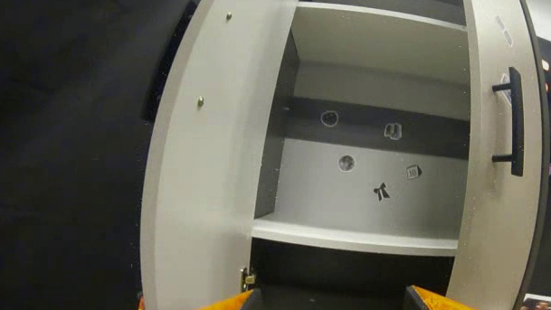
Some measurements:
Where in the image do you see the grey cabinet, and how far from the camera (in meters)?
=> (359,135), 0.695 m
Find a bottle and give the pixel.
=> Not found.
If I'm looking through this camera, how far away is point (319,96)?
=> Approximately 0.721 m.
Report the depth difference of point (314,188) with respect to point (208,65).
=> Approximately 0.488 m.
